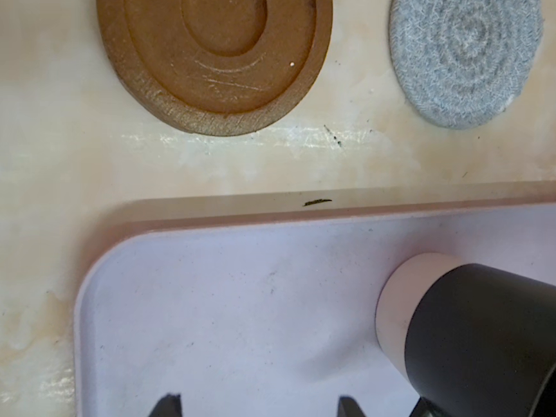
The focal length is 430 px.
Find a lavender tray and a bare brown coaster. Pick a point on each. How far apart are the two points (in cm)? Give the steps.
Lavender tray: pixel (217, 301), depth: about 21.8 cm
Bare brown coaster: pixel (213, 0), depth: about 19.8 cm
Gap across the image: about 13.4 cm
Depth gap = 21.8 - 19.8 = 2.0 cm
Distance = sqrt(gap across the image^2 + depth gap^2) = sqrt(13.4^2 + 2.0^2) = 13.5 cm
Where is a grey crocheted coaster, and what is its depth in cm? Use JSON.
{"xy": [464, 22], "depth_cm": 24.5}
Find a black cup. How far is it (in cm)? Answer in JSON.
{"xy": [518, 379], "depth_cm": 16.3}
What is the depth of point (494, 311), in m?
0.189
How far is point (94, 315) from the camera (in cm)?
19.7
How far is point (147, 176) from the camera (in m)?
0.202
